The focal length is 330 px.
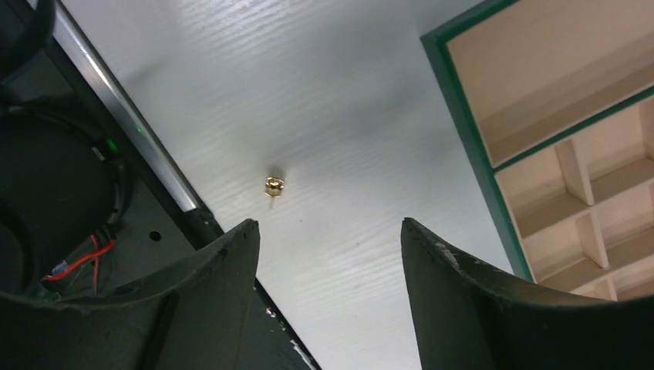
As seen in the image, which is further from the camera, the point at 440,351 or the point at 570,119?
the point at 570,119

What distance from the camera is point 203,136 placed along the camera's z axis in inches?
6.59

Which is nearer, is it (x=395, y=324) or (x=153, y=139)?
(x=153, y=139)

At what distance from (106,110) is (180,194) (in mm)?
53

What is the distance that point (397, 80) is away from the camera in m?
0.159

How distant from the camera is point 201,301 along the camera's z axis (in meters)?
0.084

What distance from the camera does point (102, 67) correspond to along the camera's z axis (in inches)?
6.01

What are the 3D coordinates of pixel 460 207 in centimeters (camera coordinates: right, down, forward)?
(7.4, 1.2, 19.1)

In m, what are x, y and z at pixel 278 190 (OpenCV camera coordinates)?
(-0.029, 0.003, 0.180)

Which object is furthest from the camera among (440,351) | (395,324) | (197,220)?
(395,324)

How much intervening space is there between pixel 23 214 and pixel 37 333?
0.325ft

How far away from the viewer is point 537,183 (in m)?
0.181

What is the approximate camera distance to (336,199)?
185 millimetres

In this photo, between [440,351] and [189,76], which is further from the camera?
[189,76]

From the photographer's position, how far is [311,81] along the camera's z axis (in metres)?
0.158

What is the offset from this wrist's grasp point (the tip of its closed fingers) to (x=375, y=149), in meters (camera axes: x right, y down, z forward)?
(0.025, -0.037, 0.025)

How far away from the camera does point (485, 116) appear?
0.536 feet

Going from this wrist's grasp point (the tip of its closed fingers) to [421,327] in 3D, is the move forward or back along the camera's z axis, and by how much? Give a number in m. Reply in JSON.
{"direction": "back", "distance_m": 0.037}

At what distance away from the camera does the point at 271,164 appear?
175 millimetres

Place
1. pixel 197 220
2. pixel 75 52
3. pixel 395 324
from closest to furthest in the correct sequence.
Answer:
pixel 75 52
pixel 197 220
pixel 395 324

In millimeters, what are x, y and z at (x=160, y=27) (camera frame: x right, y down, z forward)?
(-76, -70, 146)

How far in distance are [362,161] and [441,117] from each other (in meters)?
0.045

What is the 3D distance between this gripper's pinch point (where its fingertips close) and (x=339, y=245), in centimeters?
5.3

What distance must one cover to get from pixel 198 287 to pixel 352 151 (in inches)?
4.34

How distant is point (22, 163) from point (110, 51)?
0.201 feet

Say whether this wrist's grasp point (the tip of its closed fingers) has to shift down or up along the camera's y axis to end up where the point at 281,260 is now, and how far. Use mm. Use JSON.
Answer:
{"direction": "down", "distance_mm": 26}

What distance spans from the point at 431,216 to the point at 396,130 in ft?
0.186
